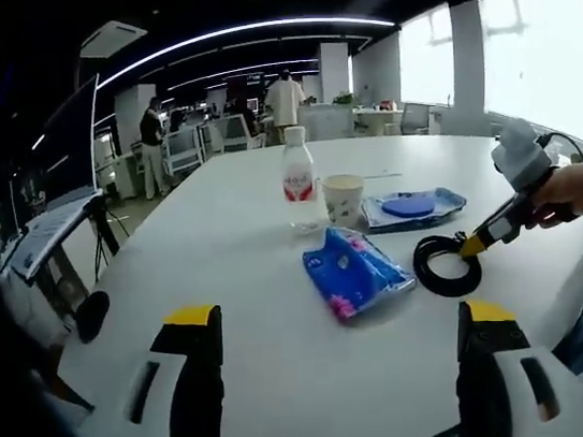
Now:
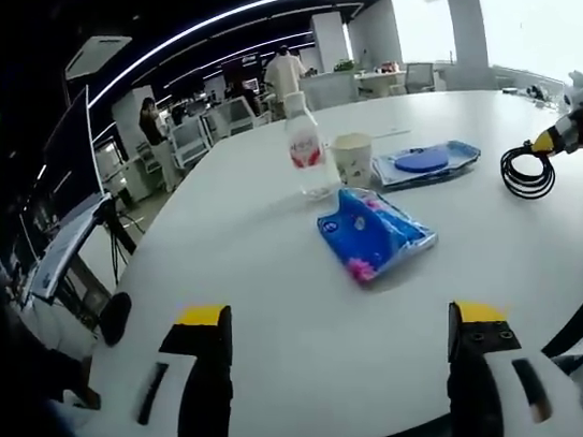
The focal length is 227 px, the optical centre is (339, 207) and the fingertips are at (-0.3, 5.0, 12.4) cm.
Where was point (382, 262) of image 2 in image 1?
[362, 302]
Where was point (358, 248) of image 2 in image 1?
[340, 286]
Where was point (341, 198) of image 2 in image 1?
[328, 236]
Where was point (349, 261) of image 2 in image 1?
[331, 297]
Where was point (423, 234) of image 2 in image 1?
[403, 278]
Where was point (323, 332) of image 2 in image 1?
[302, 361]
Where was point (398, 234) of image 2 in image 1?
[380, 276]
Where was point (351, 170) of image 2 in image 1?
[340, 209]
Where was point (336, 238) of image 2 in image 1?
[320, 274]
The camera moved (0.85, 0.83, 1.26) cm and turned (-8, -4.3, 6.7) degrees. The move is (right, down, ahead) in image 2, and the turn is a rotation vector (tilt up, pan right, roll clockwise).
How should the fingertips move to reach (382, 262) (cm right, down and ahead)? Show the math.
Same point in image 1: (362, 302)
Lens distortion: small
Without the rotation = (362, 302) rotated by (8, 4.3, -6.7) degrees = (387, 263)
Disparity in x = 387 - 382 = 5 px, too small to triangulate
Depth ≈ 23.0 cm
Right of the camera ≈ 4.4 cm
Down from the camera ≈ 5.8 cm
Offset = (right, down, depth) - fingertips = (4.4, 5.8, 23.0) - (-0.3, 5.0, 12.4) = (4.7, 0.8, 10.6) cm
Would closing now pinch that exact spot? no
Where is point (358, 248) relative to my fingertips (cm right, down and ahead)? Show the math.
Same point in image 1: (340, 286)
Lens distortion: small
Without the rotation = (340, 286) rotated by (8, 4.3, -6.7) degrees = (364, 251)
Disparity in x = 364 - 358 = 6 px, too small to triangulate
Depth ≈ 26.0 cm
Right of the camera = (x - centre x) × depth / focal length = (358 - 339) × 26.0 / 227 = 2.2 cm
Down from the camera = (y - centre y) × depth / focal length = (248 - 207) × 26.0 / 227 = 4.7 cm
Offset = (right, down, depth) - fingertips = (2.2, 4.7, 26.0) - (-0.3, 5.0, 12.4) = (2.5, -0.3, 13.6) cm
Would closing now pinch that exact spot? no
